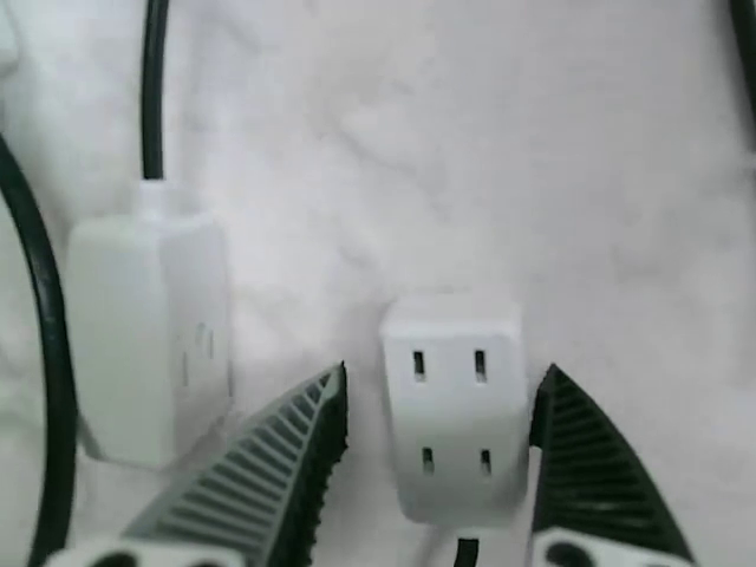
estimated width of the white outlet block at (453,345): 2.9 centimeters.
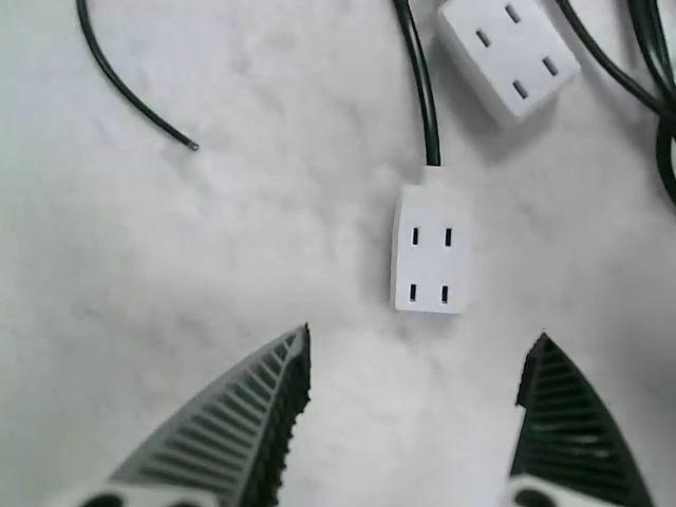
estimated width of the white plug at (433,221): 2.8 centimeters.
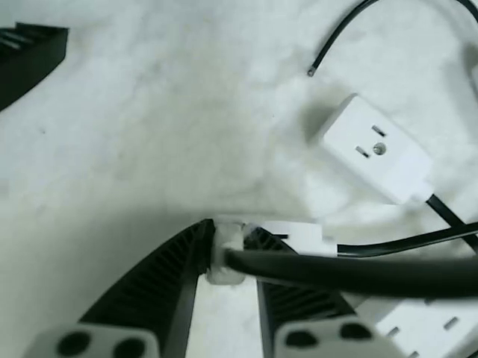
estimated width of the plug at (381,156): 3.1 centimeters.
